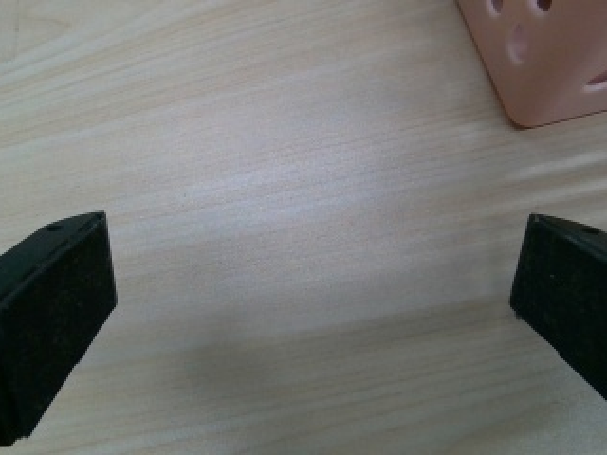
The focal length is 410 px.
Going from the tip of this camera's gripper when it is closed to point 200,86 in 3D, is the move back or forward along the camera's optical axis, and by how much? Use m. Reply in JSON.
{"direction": "forward", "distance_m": 0.027}

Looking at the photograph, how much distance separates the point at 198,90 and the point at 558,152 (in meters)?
0.113

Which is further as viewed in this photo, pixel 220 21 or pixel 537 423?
pixel 220 21

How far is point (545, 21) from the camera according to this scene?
0.090m

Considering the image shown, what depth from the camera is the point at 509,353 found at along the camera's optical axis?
0.346 ft

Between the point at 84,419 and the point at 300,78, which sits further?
the point at 300,78

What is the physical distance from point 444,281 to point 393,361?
25mm

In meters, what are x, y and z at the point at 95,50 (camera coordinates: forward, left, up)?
(0.152, 0.079, 0.067)

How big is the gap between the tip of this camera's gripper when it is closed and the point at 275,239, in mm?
15

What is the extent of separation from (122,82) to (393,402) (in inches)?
5.41

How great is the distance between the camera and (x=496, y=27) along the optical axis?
0.365ft

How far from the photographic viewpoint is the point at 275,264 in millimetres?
119

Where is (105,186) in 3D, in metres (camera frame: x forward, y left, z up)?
(0.134, 0.066, 0.014)

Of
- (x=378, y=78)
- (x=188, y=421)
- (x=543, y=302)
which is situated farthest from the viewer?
(x=378, y=78)

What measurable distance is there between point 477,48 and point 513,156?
0.036 meters

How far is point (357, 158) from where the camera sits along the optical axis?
0.411ft

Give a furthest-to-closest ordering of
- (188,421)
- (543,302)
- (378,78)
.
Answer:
(378,78) → (188,421) → (543,302)

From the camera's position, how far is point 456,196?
0.118 metres

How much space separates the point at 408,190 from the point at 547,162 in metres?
0.039

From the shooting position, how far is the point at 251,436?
4.23 inches

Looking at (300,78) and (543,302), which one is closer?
(543,302)

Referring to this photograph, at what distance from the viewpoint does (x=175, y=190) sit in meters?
0.130

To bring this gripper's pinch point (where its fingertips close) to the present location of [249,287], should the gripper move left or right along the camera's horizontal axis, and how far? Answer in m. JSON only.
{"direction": "left", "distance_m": 0.020}

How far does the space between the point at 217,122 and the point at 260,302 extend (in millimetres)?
61

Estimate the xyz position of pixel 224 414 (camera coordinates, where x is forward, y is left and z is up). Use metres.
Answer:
(0.110, 0.021, -0.050)

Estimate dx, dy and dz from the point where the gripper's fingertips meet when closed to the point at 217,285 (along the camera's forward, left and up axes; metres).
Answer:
(0.006, 0.030, -0.009)

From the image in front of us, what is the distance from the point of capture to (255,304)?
0.117m
